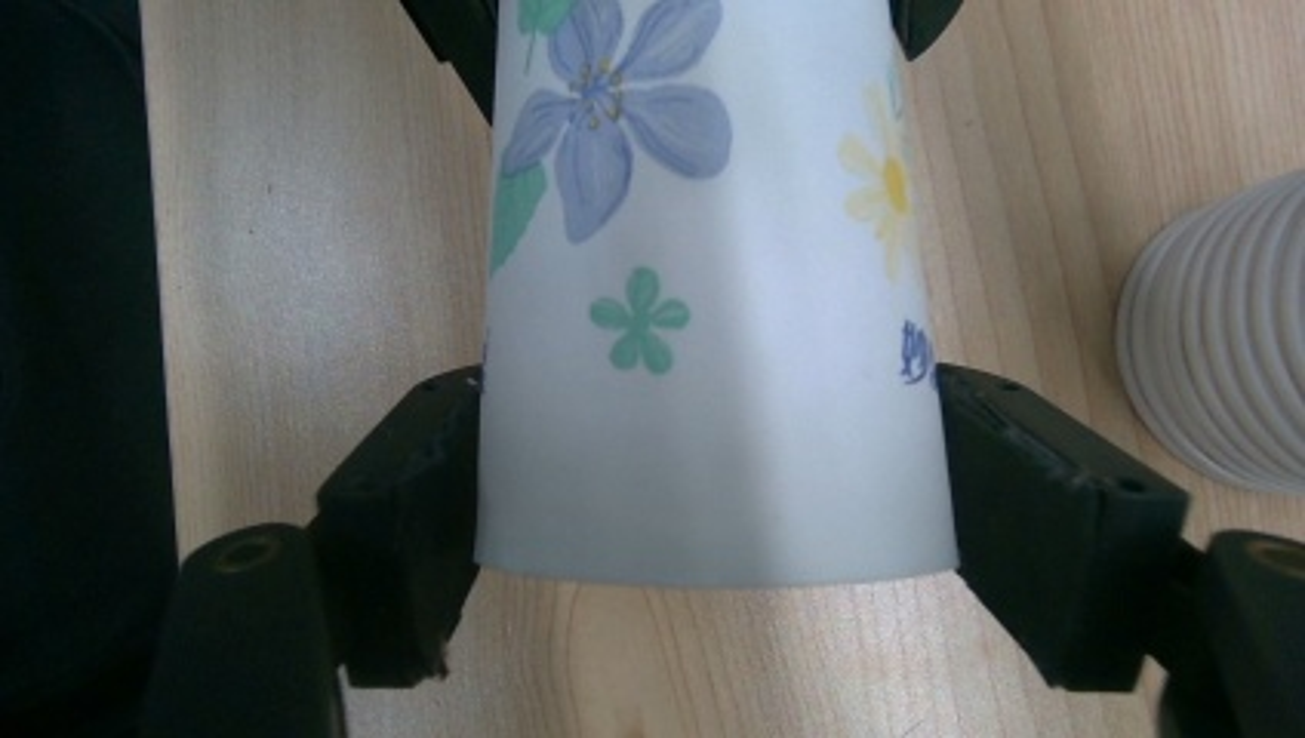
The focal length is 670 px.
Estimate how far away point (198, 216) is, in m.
0.166
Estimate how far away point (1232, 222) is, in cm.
14.1
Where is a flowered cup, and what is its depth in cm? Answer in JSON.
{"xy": [712, 453], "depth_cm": 6.6}
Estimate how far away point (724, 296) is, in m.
0.067
